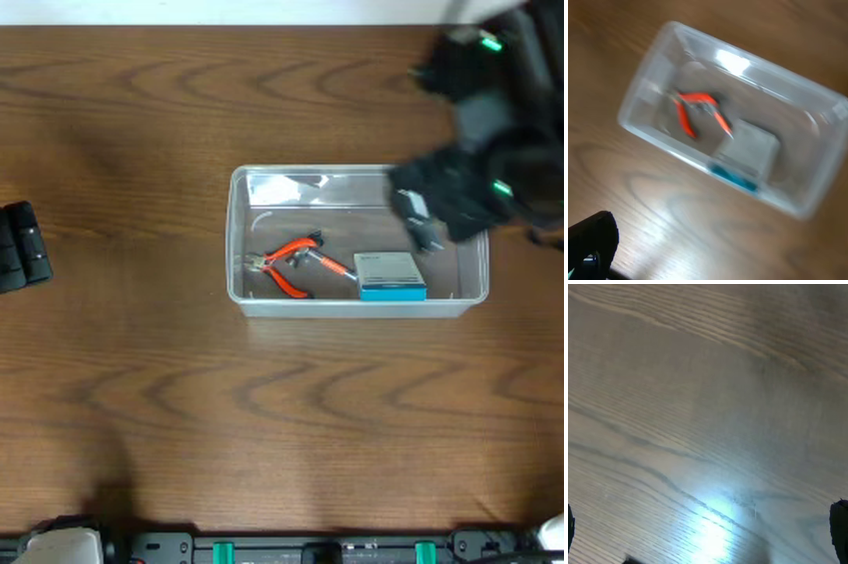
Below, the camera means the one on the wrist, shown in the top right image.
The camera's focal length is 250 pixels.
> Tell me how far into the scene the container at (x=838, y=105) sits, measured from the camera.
38.1 cm.
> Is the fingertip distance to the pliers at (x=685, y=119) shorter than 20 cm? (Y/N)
N.
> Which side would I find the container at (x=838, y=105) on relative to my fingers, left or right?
Right.
